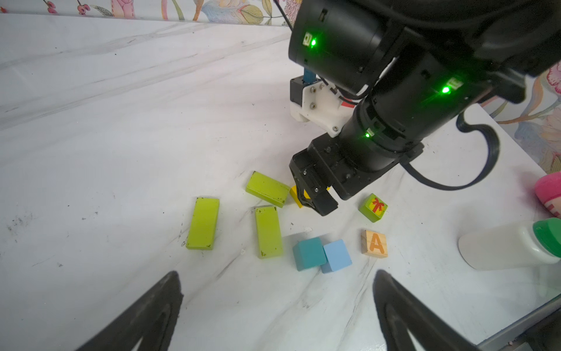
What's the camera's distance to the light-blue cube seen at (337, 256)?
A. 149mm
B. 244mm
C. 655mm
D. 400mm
B.

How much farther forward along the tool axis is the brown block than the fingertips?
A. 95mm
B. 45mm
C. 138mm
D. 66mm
C.

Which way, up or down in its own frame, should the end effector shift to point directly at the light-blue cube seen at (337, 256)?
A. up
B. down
B.

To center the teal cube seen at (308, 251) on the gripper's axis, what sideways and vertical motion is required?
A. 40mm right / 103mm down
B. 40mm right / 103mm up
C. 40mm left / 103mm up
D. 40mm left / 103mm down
A.

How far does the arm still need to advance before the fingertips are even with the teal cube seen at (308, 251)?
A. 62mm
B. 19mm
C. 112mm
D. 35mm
C.

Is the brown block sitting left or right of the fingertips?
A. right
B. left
A.

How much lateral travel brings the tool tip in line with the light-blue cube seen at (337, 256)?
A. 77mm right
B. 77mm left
A.

